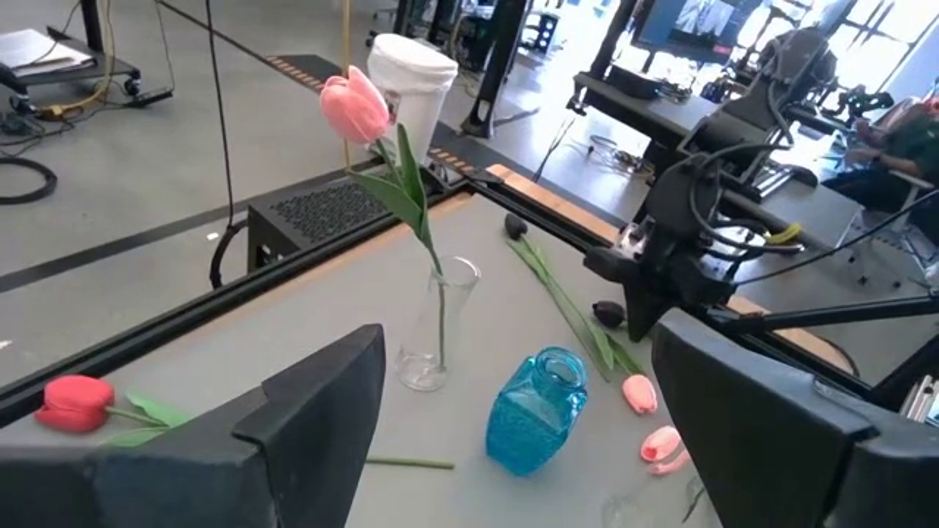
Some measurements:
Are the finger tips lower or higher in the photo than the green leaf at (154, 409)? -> higher
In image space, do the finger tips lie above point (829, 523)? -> yes
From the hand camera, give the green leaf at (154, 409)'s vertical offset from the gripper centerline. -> 18.2 cm down
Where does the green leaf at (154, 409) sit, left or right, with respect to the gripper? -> left
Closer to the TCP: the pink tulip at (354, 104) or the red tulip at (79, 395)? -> the pink tulip
